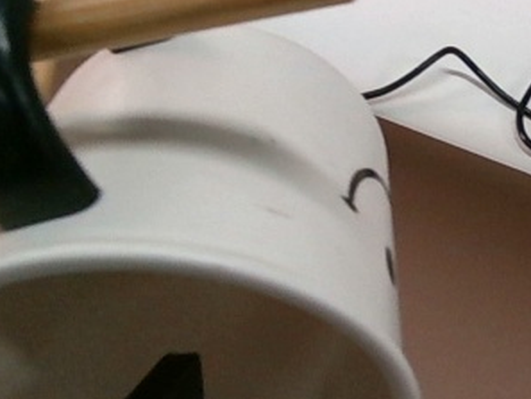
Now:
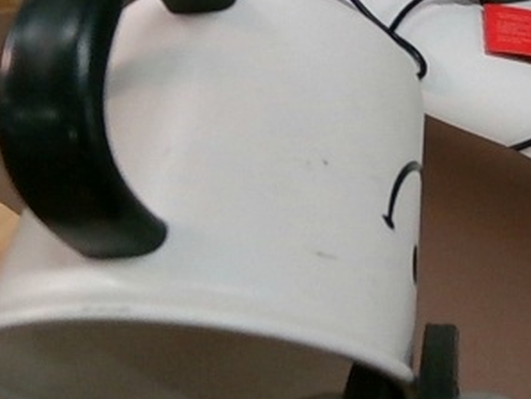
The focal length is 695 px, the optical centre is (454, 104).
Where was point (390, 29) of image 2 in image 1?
[521, 104]
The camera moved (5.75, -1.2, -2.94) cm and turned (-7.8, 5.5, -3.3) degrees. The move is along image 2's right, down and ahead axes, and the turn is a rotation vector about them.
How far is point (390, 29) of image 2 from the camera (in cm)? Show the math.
Match in image 1: (521, 104)
Lens distortion: small
With the camera's turn undone = (521, 104) rotated by (7.8, -5.5, 3.3) degrees = (457, 11)
Shift in x = 457 - 390 = 67 px
Pixels from centre = 457 - 454 = 3 px
Depth = (focal length · move right - pixels from centre · move ahead) / shift = (695 · 5.75 - 3 · (-2.94)) / 67 = (3996.25 - (-8.82)) / 67 = 4005.07 / 67 = 59.8 cm
